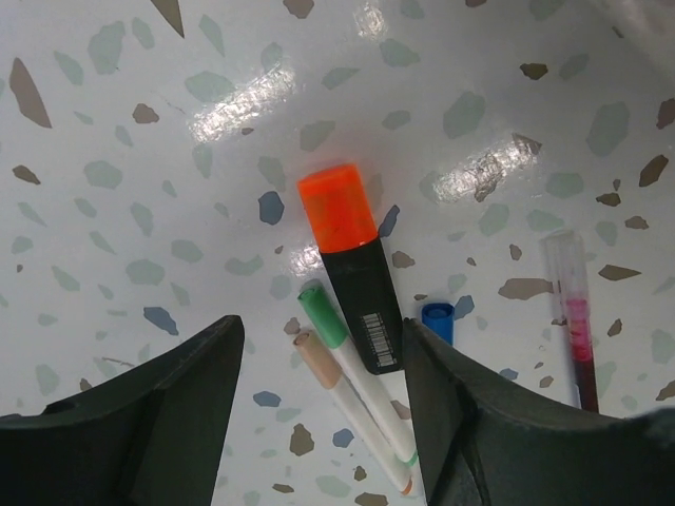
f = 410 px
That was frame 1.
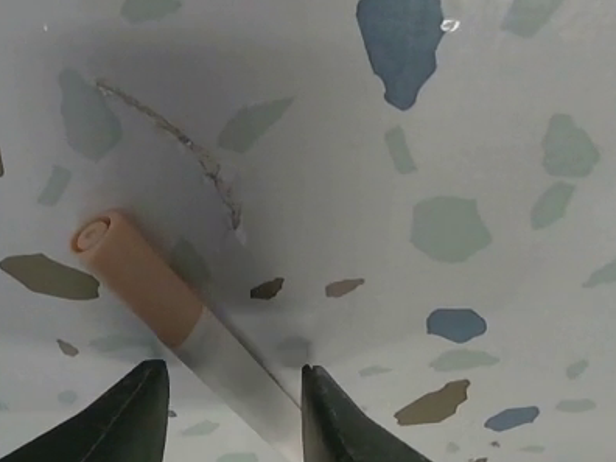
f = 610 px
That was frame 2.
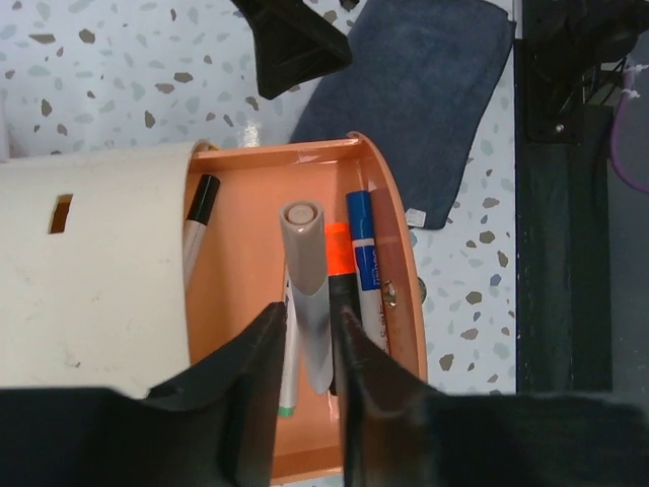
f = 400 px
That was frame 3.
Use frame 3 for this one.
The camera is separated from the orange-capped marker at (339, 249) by 9.5 inches.
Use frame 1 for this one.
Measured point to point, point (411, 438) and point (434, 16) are 8.4 inches apart.
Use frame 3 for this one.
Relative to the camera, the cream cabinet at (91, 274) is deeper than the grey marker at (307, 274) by 1.5 inches.
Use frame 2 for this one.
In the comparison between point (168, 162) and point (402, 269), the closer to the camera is point (168, 162).
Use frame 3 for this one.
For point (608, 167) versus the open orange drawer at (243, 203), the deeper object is point (608, 167).
